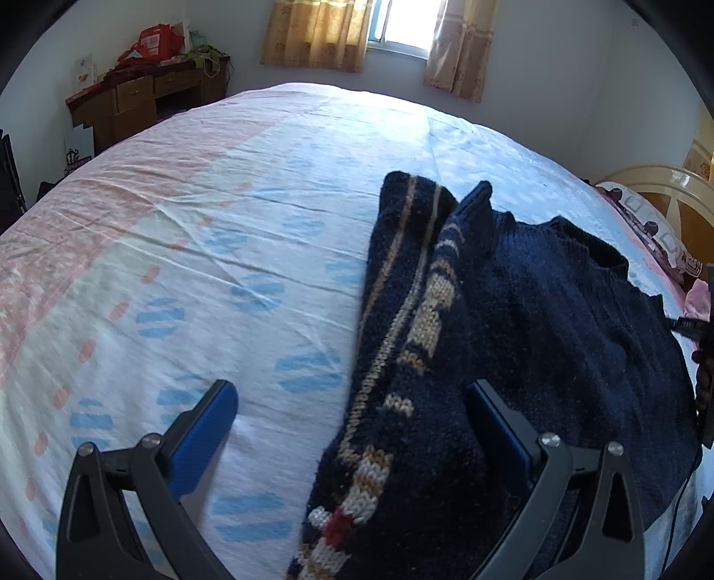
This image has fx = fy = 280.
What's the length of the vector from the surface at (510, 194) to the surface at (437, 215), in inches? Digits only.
10.4
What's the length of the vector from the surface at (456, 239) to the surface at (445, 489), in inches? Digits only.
5.0
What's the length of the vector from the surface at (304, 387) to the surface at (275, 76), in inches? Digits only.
87.2
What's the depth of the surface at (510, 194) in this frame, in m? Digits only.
0.334
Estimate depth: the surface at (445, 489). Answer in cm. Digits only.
7.4
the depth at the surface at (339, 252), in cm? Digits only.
17.4
